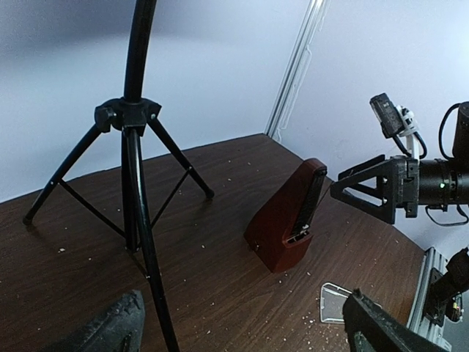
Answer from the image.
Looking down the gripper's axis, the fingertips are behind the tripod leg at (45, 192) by 0.186m.
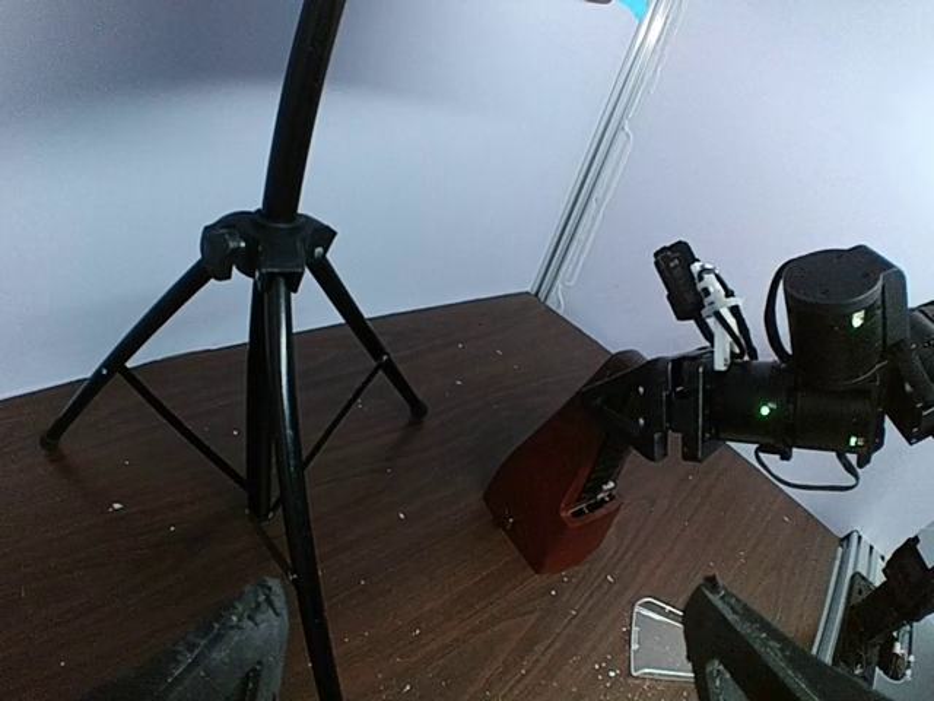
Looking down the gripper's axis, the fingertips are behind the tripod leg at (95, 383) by 0.178m.
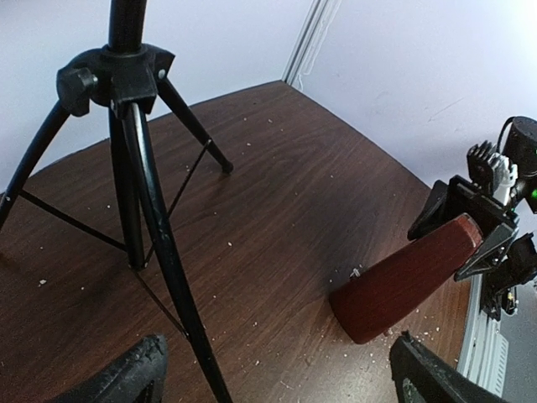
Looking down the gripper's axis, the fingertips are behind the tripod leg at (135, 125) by 0.068m.
